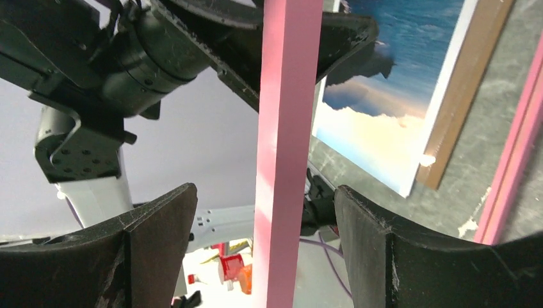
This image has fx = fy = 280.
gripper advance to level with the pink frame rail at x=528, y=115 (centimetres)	15.0
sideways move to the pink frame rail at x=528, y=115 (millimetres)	289 to the right
